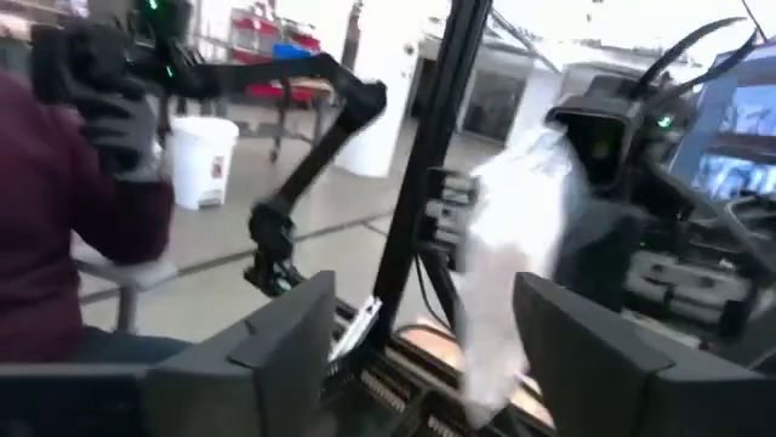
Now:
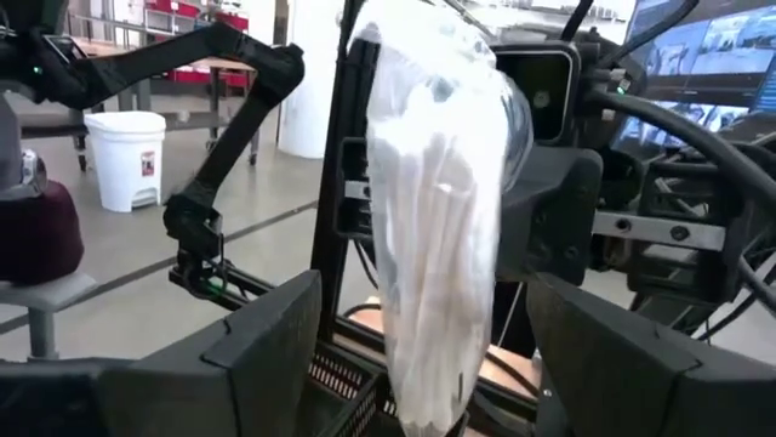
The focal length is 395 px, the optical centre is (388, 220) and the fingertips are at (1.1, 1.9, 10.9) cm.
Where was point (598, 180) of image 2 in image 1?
[638, 234]
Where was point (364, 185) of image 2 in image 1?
[442, 206]
